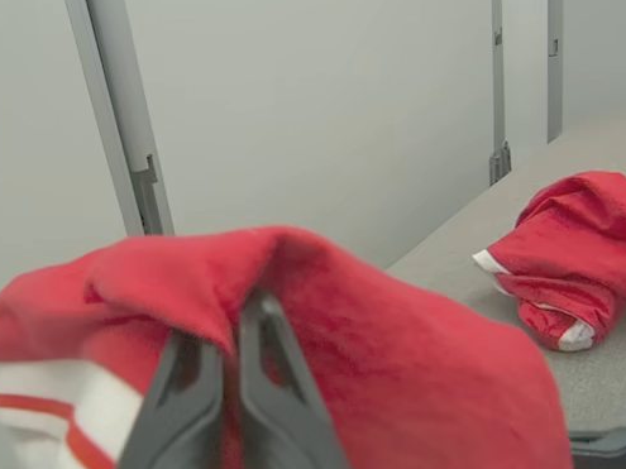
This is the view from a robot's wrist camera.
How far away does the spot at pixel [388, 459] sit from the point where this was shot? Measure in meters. That's 0.096 m.
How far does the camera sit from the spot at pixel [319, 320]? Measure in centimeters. The camera is 10.0 cm from the spot at pixel [319, 320].
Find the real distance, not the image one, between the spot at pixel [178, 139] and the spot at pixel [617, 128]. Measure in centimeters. Around 66.0 cm, point to point.
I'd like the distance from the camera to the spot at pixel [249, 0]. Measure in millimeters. Estimated at 845 mm.
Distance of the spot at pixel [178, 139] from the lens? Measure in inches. The spot at pixel [178, 139] sits about 30.5 in away.
